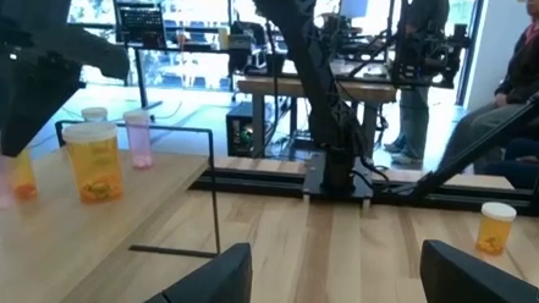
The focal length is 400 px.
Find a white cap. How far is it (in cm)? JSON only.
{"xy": [498, 210], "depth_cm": 57.1}
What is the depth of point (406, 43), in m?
2.232
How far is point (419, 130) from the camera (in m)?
3.067
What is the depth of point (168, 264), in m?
0.533
